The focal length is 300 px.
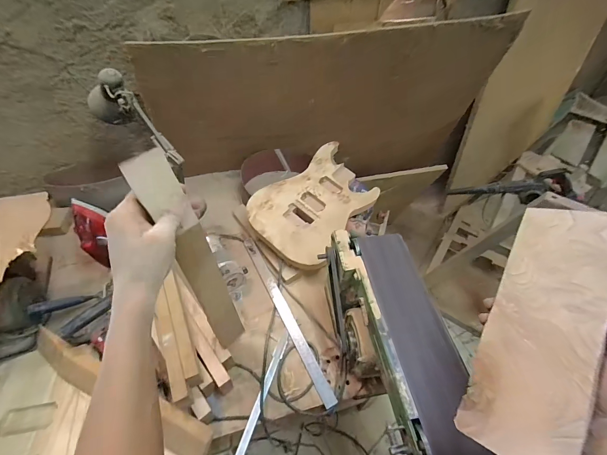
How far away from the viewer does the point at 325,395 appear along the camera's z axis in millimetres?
677

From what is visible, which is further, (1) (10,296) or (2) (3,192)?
(2) (3,192)

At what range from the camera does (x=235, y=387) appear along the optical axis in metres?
0.693

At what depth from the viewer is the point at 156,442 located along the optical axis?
0.996 feet

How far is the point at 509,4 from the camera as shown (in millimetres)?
1160

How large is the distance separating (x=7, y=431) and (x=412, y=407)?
31.10 inches

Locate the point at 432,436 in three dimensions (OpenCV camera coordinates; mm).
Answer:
(178, 289, 414)

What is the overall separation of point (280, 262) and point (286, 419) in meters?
0.730

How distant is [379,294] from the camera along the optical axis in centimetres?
57.0

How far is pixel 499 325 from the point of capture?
368mm

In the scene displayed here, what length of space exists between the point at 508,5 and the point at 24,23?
161.1cm

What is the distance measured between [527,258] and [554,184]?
1.006 meters

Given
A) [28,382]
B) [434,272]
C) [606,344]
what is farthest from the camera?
[434,272]

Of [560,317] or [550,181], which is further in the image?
[550,181]

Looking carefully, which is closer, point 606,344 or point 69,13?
point 606,344

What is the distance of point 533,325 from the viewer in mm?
344

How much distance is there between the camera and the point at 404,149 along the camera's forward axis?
1581 mm

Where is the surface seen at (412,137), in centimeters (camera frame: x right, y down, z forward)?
(55.5, -45.6, 152.5)

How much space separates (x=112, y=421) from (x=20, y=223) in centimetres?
61.0

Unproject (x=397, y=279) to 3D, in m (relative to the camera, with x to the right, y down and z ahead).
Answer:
(0.186, 0.103, 0.595)

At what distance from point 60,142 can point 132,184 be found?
1010 millimetres

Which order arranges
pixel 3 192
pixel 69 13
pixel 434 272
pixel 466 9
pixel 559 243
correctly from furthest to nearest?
pixel 434 272
pixel 466 9
pixel 3 192
pixel 69 13
pixel 559 243

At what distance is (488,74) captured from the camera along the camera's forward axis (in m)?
1.209
